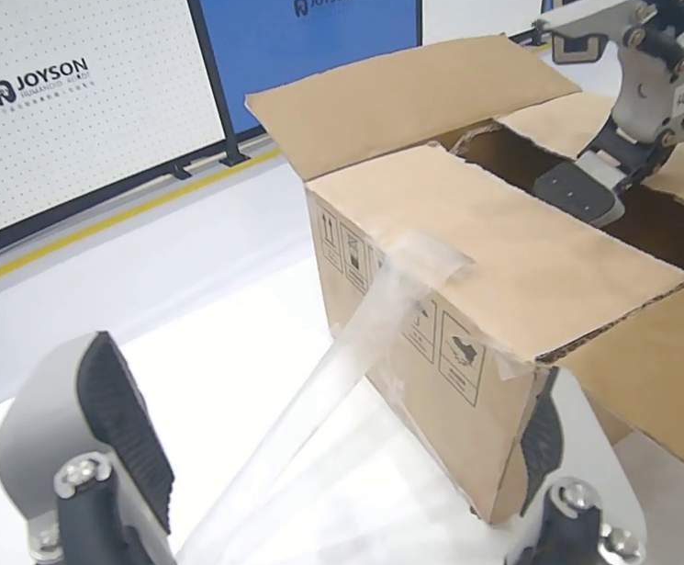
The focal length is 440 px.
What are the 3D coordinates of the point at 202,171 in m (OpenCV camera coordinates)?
(-0.775, -0.615, 2.505)

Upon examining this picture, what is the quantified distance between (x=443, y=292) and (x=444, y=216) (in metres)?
0.076

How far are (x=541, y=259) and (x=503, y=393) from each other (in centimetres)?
8.1

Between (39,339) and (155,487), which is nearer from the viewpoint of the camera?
(155,487)

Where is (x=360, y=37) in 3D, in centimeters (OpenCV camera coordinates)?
(10.0, -139.7, 270.5)

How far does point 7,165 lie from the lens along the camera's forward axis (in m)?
1.887

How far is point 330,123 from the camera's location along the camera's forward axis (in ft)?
1.293

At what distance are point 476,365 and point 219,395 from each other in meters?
0.262

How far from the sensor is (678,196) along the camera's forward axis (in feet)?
0.948

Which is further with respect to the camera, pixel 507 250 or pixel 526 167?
pixel 526 167

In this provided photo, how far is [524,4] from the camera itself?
335.3cm

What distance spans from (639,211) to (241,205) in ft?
6.488

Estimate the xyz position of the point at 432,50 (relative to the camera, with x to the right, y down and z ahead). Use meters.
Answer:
(0.091, -0.233, 0.478)

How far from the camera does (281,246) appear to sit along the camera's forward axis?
1811 millimetres

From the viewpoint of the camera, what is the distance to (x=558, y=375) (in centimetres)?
11.7

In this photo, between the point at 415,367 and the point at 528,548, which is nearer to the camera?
the point at 528,548

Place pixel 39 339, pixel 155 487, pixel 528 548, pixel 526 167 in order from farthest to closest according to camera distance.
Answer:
pixel 39 339
pixel 526 167
pixel 155 487
pixel 528 548

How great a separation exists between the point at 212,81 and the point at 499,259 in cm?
242.7

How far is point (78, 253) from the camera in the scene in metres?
1.939

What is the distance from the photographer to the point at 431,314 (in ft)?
0.812

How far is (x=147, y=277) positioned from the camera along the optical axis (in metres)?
1.744

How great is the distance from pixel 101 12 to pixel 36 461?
240.8cm

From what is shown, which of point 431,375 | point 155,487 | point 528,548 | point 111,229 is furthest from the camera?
point 111,229
